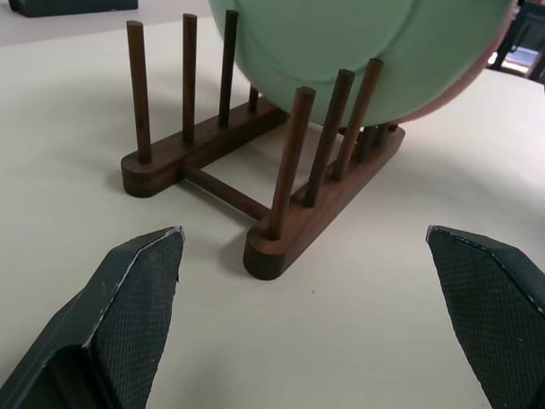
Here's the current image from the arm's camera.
nearest to cam (the point at (294, 35)|the point at (134, 301)): The point at (134, 301).
measured depth of the point at (398, 132): 30.2 cm.
closest to lens, the point at (209, 380) or the point at (538, 350): The point at (538, 350).
less depth (the point at (104, 176) vs the point at (131, 262)): The point at (131, 262).
straight-line distance the point at (398, 132) to the point at (104, 176): 23.3 cm.
